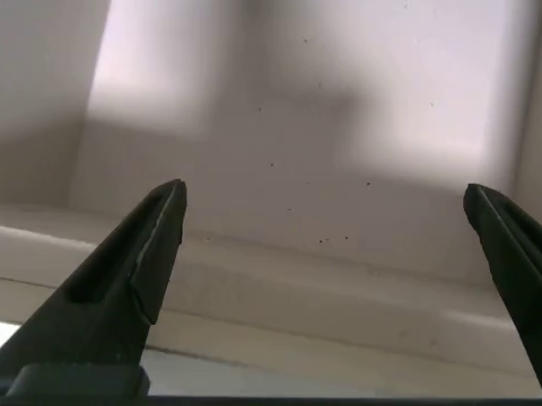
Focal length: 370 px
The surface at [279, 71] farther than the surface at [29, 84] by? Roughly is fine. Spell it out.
thirty-eight millimetres

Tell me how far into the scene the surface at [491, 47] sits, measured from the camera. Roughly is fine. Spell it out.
two hundred fifty-nine millimetres

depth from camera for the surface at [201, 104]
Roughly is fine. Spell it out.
two hundred seventy-eight millimetres

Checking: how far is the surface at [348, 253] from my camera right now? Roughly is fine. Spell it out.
two hundred seventy-seven millimetres

